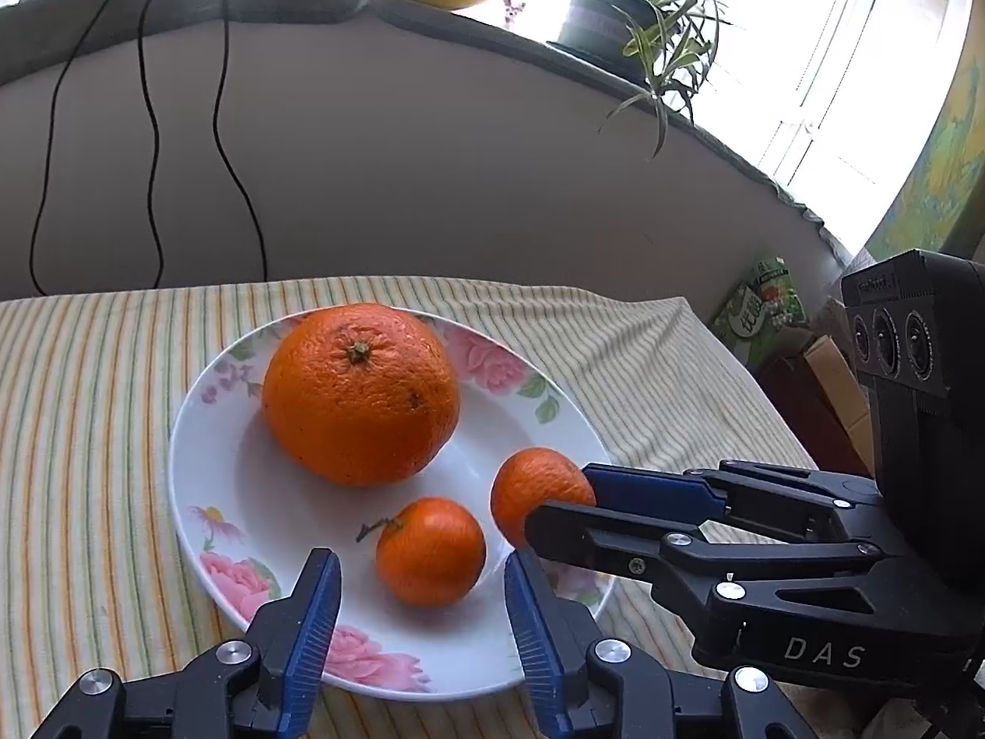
Taking depth into account, the orange fruit located at (360, 388) and the flowered plate located at (252, 512) are 5.8 cm apart.
The span of the orange fruit located at (360, 388) from edge to edge is 6.9 cm.
The orange fruit located at (360, 388) is at a depth of 15.6 cm.
